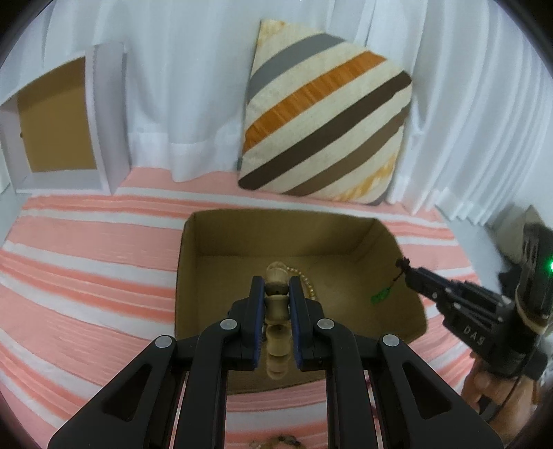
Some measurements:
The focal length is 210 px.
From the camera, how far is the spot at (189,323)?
18.9 cm
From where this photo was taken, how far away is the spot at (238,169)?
47.1 cm
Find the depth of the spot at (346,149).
39.5 cm
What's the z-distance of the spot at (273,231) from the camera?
28.2 cm
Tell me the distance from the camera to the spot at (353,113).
35.4 cm
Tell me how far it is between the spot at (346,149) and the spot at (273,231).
24.7 cm
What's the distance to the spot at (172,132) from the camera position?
36.3 cm
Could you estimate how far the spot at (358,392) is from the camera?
4.3 cm
